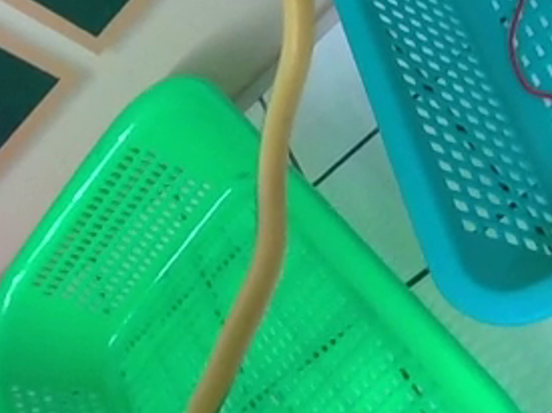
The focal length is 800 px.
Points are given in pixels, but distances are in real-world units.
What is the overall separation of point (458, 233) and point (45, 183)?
398 millimetres

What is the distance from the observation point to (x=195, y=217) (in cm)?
57.0

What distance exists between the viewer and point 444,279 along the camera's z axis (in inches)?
12.71

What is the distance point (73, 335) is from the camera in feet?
1.880

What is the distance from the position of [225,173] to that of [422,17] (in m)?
0.178

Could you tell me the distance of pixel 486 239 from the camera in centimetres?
34.6

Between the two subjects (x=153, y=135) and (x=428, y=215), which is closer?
(x=428, y=215)

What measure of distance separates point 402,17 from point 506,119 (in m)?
0.076

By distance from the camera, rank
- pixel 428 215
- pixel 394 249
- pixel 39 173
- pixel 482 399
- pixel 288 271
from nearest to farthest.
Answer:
pixel 482 399
pixel 428 215
pixel 394 249
pixel 288 271
pixel 39 173

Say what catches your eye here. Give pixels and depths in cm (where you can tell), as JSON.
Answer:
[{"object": "teal basket", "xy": [432, 95], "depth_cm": 39.4}, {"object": "yellow-and-green cable", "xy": [290, 63]}]

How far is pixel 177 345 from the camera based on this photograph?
1.806 ft

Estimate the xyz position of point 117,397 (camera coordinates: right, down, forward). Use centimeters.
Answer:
(-11.5, 13.8, 56.7)

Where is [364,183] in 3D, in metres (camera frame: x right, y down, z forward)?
(0.053, -0.015, 0.500)

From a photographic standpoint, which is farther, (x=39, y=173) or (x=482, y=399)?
(x=39, y=173)

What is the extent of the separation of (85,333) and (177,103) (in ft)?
0.640

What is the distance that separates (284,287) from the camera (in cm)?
50.8

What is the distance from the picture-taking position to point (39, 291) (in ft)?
1.819

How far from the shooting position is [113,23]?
546 millimetres
